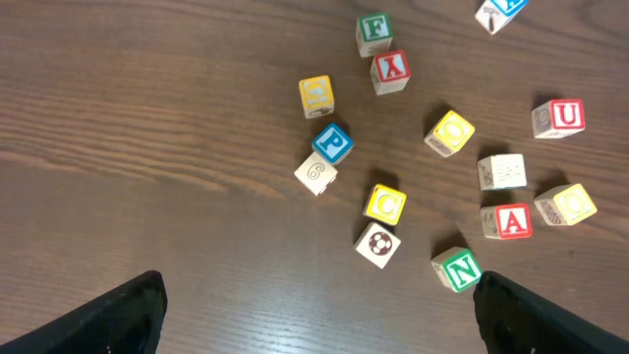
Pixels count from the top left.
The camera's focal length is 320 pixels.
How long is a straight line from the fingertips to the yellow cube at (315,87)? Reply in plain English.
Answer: The Euclidean distance from the gripper fingertips to the yellow cube at (315,87) is 24.8 cm.
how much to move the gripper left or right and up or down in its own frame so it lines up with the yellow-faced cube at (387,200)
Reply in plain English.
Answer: Aligning the claw with the yellow-faced cube at (387,200) in the gripper's own frame takes 6.5 cm to the right and 7.6 cm down.
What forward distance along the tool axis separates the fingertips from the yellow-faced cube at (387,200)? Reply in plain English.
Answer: The gripper's remaining advance to be level with the yellow-faced cube at (387,200) is 18.4 cm.
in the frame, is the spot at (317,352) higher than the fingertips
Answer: No.
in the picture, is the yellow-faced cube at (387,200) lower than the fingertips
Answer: No.
